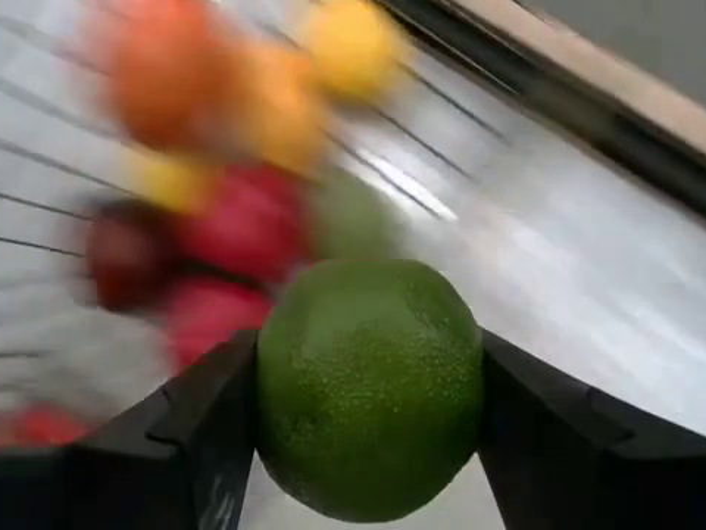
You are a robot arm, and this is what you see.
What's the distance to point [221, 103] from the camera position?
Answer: 23.3 cm
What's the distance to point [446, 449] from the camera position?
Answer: 8.5 cm
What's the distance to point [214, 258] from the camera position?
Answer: 24.4 cm
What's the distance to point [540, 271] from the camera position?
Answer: 27.6 cm
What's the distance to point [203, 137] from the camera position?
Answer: 23.9 cm
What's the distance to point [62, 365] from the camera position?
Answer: 31.8 cm
